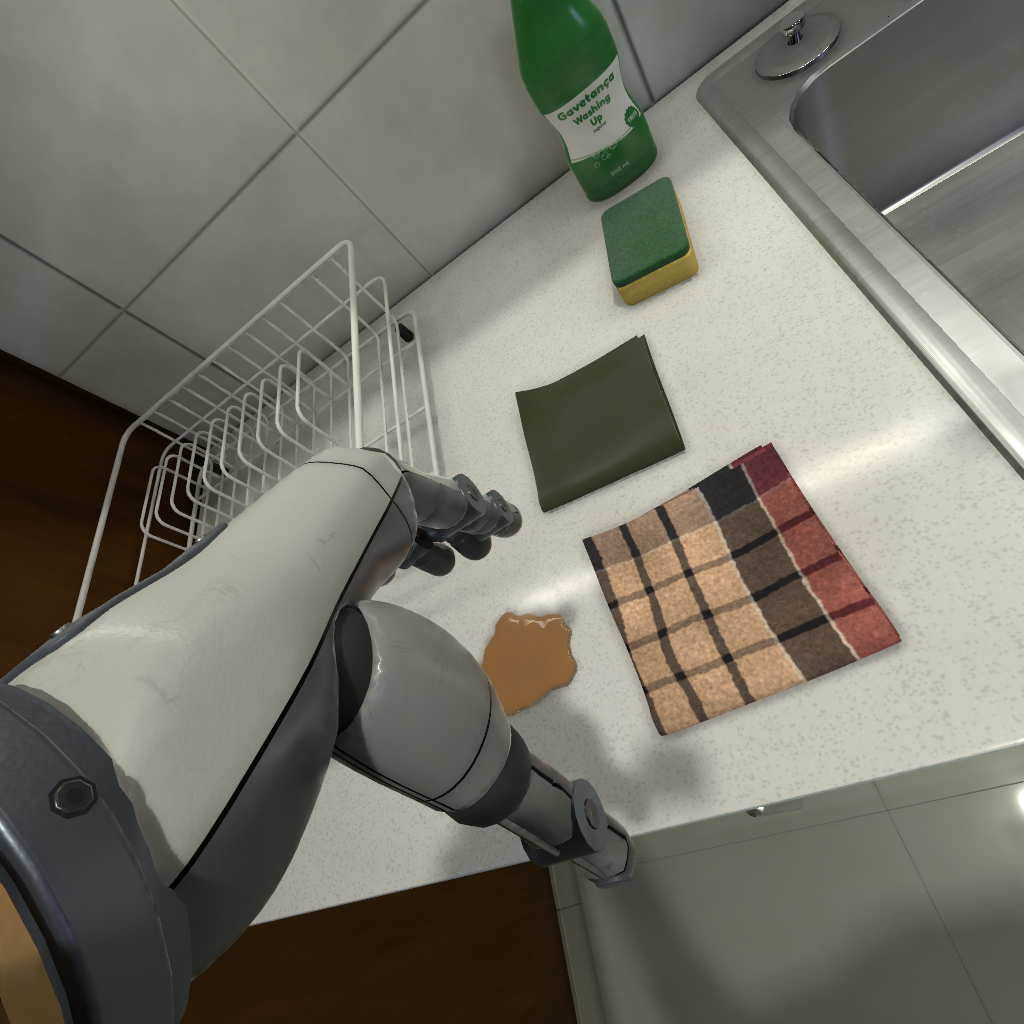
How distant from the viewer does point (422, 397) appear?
0.603m

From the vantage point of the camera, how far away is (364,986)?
71.2cm

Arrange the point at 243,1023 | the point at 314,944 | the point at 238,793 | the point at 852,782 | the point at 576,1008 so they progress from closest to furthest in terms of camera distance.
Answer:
the point at 238,793, the point at 852,782, the point at 243,1023, the point at 314,944, the point at 576,1008

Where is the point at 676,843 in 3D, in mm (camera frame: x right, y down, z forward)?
(329, 663, 1113)

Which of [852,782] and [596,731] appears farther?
[596,731]

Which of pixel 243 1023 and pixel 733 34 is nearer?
pixel 733 34

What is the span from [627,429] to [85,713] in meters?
0.402

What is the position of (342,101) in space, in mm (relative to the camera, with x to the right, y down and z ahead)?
(-159, -385, 523)

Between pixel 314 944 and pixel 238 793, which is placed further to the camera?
pixel 314 944

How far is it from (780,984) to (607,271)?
117.5 cm

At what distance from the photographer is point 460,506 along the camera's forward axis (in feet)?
0.569

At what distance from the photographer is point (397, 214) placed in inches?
24.30

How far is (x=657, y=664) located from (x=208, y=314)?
0.655 m

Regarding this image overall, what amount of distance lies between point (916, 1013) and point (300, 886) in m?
1.002

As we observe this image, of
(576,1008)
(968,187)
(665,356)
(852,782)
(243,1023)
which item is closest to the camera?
(852,782)

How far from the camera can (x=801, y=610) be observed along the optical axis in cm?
31.7

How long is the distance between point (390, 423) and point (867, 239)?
17.90 inches

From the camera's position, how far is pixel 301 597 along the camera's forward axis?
0.089 m

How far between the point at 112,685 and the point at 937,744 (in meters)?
0.334

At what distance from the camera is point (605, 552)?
39.4 centimetres

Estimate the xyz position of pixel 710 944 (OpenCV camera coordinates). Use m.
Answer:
(0.365, 0.794, 1.022)

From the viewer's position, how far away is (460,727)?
0.336 feet

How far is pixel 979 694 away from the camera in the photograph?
0.265 metres
